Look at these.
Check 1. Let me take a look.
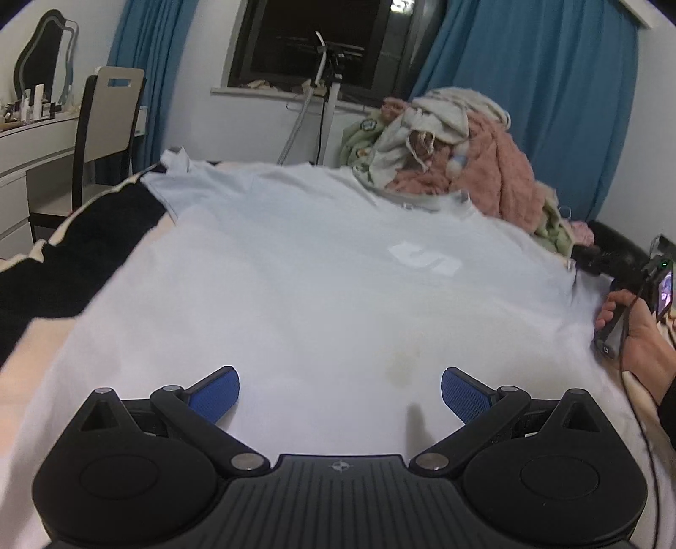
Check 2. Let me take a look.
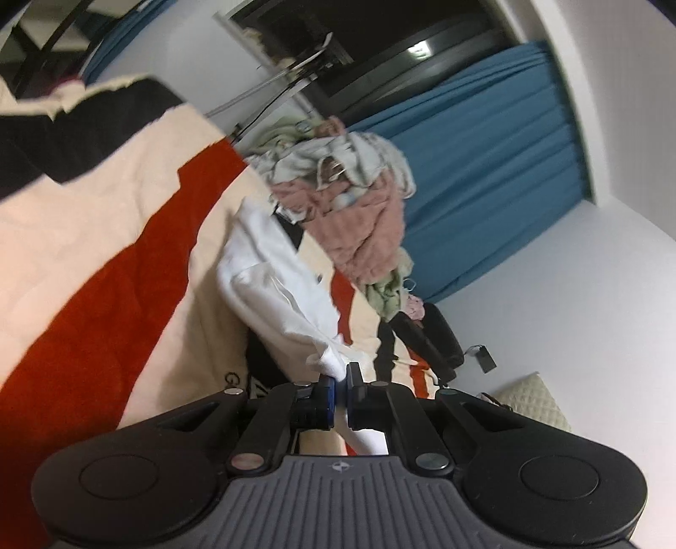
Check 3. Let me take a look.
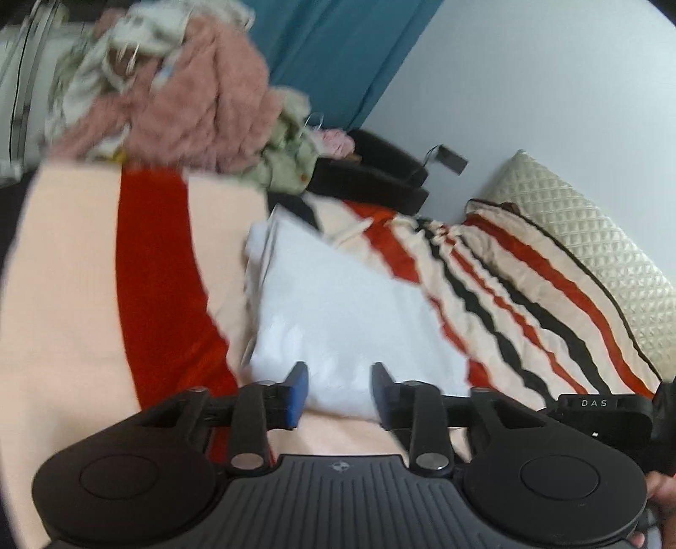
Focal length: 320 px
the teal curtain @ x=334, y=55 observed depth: 52.0 inches
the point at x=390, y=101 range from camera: 63.4 inches
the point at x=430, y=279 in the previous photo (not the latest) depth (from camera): 89.0 inches
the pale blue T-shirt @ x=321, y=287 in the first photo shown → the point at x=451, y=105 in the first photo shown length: 45.6 inches
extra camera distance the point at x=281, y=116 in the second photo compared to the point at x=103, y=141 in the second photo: 45.5 inches
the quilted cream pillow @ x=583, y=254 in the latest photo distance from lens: 37.2 inches
